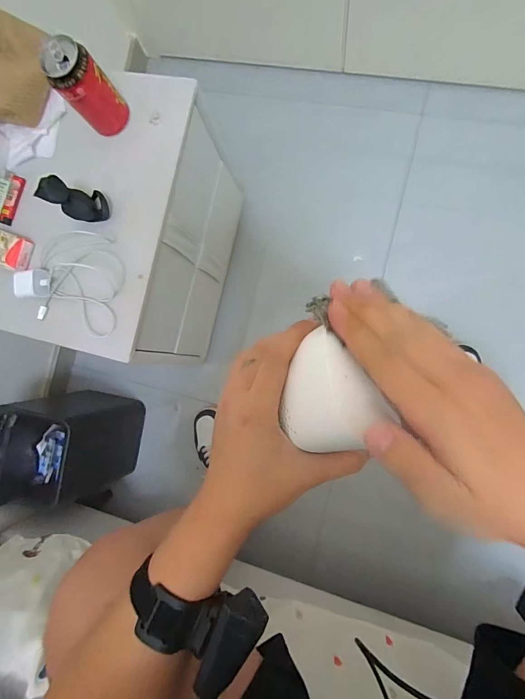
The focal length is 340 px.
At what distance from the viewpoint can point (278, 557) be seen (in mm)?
814

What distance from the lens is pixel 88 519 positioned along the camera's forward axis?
80.4cm

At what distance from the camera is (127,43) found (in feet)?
2.84

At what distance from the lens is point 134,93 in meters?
0.54

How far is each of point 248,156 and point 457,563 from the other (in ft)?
3.49

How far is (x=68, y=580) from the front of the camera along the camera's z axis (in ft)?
1.17

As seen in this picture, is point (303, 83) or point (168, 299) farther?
point (303, 83)

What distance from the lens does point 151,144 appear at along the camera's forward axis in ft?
1.74

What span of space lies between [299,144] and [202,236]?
15.04 inches

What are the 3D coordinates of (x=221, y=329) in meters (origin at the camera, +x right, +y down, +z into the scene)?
(-0.107, -0.052, 0.886)

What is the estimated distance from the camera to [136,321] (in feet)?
1.72

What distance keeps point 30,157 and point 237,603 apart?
2.287 feet

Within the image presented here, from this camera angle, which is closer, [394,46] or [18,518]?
[18,518]

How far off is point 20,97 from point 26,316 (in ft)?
1.17

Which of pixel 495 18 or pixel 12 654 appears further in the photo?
pixel 495 18

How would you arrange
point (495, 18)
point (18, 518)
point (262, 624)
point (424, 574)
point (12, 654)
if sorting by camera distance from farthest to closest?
point (495, 18) > point (424, 574) > point (18, 518) > point (12, 654) > point (262, 624)

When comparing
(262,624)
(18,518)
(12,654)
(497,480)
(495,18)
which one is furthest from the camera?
(495,18)

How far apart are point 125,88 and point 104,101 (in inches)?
3.26

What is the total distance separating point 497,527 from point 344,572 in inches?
30.53

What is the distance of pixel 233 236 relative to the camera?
85.1 cm

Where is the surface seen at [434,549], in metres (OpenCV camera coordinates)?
(0.395, 0.460, 0.787)

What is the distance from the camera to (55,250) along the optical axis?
0.55 metres

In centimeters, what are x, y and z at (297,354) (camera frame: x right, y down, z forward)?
(2.6, 0.4, 25.7)
